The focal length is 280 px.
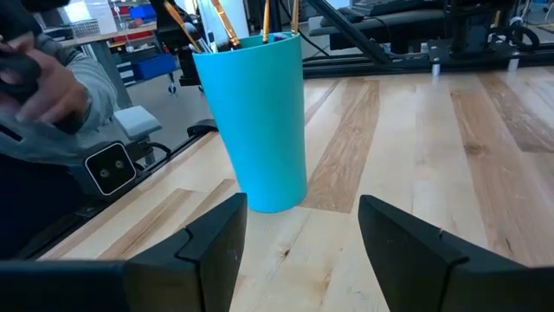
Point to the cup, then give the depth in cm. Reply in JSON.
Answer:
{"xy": [258, 121], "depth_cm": 19.2}

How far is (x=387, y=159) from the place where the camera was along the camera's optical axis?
10.87 inches

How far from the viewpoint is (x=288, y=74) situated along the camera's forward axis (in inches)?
7.32

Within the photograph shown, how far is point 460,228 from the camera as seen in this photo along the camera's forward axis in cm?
18.6

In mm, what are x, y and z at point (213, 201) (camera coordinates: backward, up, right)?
(-259, -40, -59)

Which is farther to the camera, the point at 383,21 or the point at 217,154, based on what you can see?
the point at 383,21

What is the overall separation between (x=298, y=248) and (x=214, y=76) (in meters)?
0.13

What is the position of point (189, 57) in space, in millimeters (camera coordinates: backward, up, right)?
(-685, 245, -216)

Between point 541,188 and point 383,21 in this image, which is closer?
point 541,188

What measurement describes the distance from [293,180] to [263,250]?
0.06 meters

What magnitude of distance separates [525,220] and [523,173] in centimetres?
6.0

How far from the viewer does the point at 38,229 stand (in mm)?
282

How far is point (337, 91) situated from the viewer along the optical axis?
490 mm

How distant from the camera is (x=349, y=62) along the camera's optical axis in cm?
58.2

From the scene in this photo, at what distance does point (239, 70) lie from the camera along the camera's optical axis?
0.17m

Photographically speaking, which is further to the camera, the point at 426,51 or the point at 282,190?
the point at 426,51

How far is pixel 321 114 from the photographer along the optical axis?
16.01 inches

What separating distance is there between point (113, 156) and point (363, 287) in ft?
0.84
